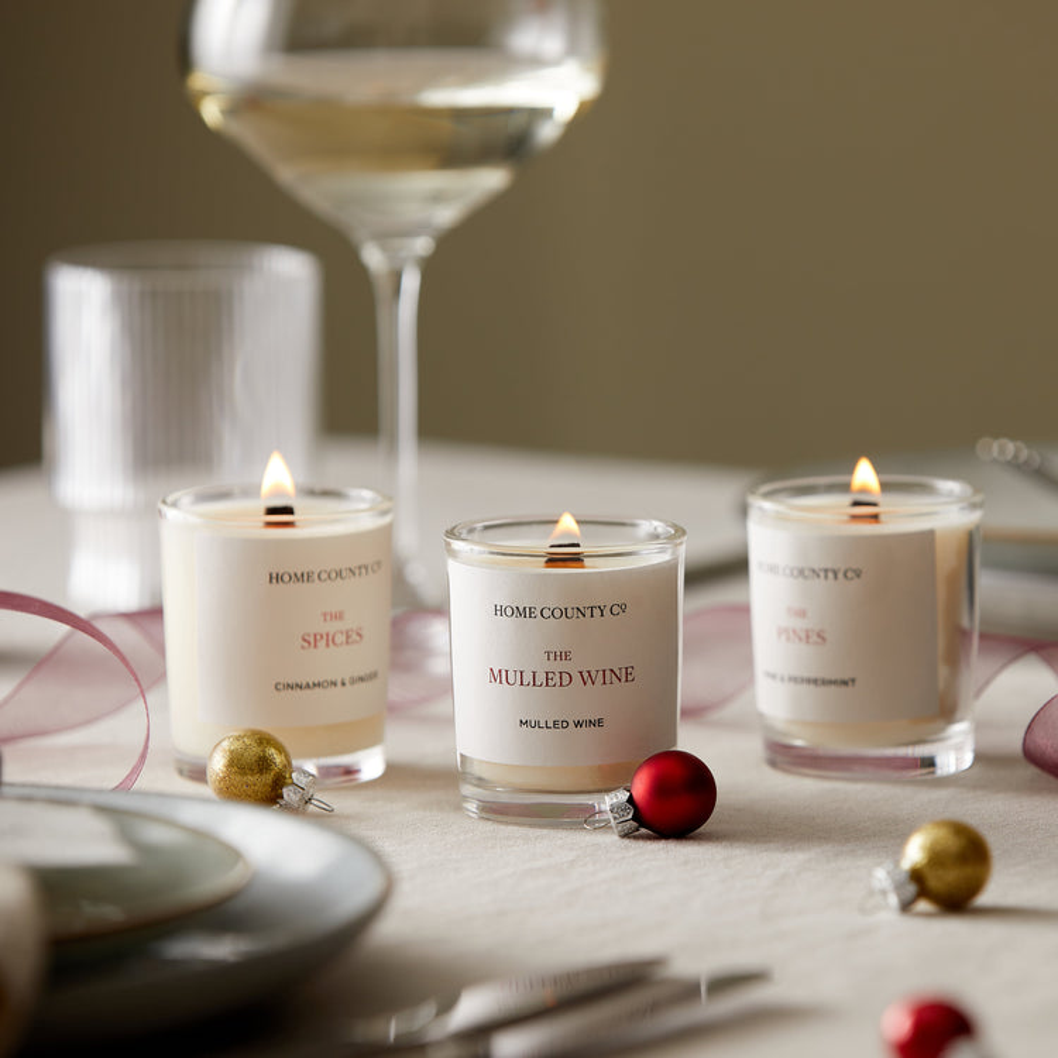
The camera is separated from the point at (1051,770) by 604 mm.
In camera coordinates, the gold bauble at (947,862) has a depth of 508 mm.
The estimated depth of the lit candle at (278,619) from the camera is 602 mm.
Seen from the camera, the point at (587,787) lies at a depth of 572 mm.
